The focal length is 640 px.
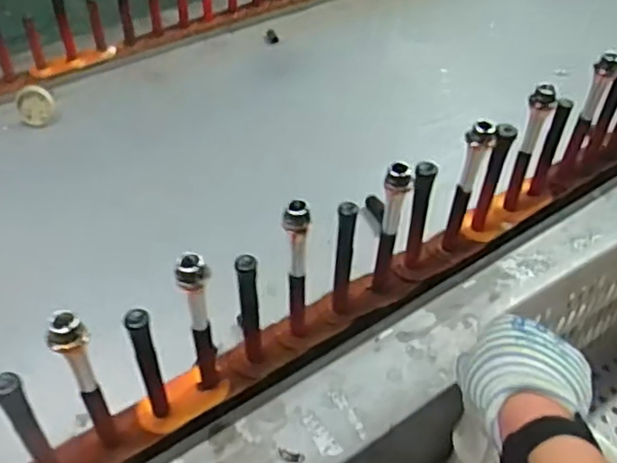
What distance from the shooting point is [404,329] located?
712 millimetres

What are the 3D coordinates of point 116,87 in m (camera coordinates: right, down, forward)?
(-0.320, -0.241, 1.046)

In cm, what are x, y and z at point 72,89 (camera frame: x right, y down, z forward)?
(-39.2, -23.6, 103.9)

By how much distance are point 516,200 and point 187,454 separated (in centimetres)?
50.5

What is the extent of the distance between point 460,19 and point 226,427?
1039mm

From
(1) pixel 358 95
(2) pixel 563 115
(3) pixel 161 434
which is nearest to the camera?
(3) pixel 161 434

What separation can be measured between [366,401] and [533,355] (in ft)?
0.633

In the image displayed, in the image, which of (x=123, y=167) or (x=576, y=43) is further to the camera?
(x=576, y=43)

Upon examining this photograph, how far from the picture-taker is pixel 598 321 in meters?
0.813

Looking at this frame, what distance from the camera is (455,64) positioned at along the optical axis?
117.7cm

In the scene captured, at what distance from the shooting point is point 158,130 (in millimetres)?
996

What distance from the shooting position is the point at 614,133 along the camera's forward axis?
3.145 feet

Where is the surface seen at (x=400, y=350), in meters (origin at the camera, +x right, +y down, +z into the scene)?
(0.099, 0.128, 0.693)

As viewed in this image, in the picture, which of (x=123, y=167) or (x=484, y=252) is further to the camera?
(x=123, y=167)

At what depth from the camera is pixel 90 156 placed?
3.099 ft

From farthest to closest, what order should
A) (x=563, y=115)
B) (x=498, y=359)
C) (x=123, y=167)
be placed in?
(x=123, y=167) → (x=563, y=115) → (x=498, y=359)

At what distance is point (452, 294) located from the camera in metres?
0.758

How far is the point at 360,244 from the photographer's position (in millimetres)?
826

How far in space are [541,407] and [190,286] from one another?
0.278 m

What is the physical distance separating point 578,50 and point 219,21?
70.0cm

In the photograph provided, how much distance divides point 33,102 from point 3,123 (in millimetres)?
66

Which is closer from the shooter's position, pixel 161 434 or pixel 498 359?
pixel 498 359

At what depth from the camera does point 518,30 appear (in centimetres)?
131.3
